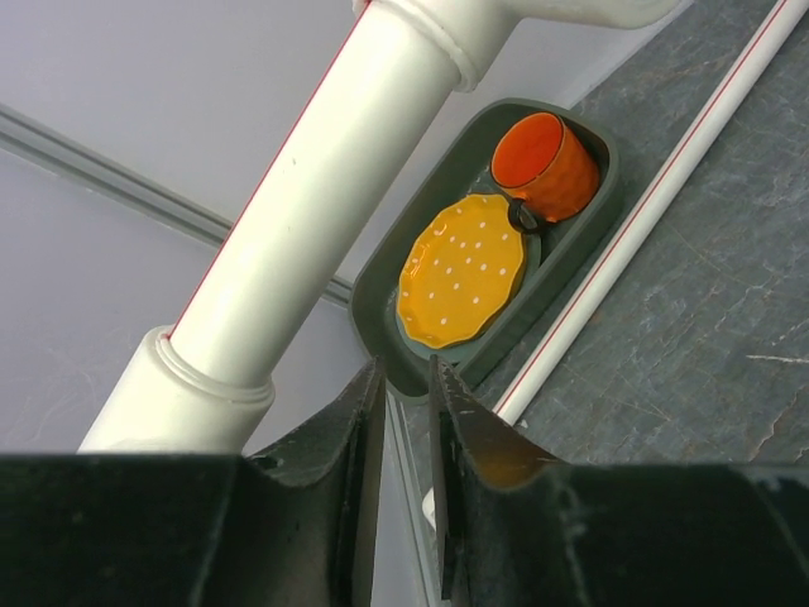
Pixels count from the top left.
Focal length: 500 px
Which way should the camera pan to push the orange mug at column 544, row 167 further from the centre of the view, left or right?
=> left
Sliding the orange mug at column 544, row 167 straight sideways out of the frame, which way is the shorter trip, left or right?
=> right
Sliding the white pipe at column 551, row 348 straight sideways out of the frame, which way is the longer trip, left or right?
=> left
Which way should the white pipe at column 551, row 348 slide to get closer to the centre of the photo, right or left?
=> left
